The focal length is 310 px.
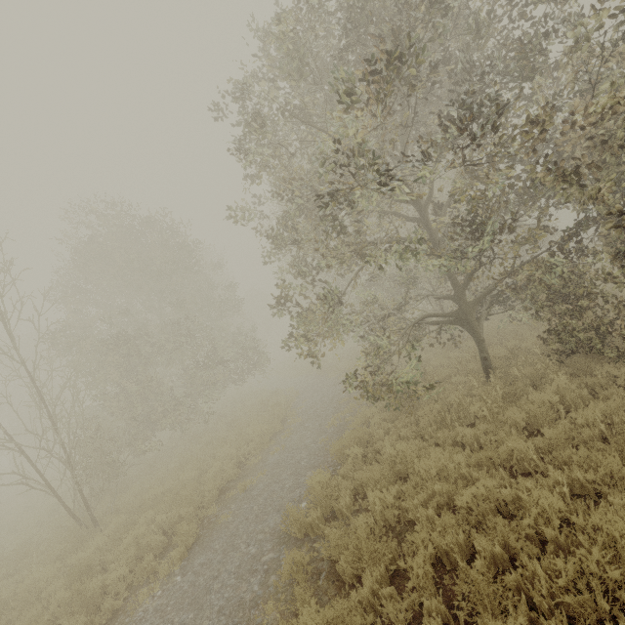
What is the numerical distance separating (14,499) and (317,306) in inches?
928

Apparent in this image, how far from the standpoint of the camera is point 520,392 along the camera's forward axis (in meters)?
7.43

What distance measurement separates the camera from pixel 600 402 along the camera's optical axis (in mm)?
5590

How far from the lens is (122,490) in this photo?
508 inches

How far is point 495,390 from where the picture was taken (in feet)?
25.2

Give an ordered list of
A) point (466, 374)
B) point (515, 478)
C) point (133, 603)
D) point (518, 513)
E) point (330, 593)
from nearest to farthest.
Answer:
point (518, 513) < point (330, 593) < point (515, 478) < point (133, 603) < point (466, 374)

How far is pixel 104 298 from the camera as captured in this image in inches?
724

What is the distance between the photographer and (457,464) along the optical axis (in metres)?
6.16

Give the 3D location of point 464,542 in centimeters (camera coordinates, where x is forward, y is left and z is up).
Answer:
(440, -214, -324)

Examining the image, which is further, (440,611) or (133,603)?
(133,603)

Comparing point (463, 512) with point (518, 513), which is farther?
point (463, 512)

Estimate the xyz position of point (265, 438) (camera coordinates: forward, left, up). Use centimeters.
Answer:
(1263, 191, -511)

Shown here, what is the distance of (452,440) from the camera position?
7.13 m

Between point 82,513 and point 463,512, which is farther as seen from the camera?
point 82,513

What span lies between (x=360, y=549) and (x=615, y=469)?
148 inches

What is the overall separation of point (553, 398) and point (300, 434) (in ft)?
27.2

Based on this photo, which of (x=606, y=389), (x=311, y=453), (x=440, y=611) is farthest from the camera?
(x=311, y=453)

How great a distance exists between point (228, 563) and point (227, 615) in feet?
4.21

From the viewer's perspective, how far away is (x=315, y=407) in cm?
1462

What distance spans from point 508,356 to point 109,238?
1987 cm

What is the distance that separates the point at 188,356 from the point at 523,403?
51.1 feet

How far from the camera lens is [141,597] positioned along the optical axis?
628cm
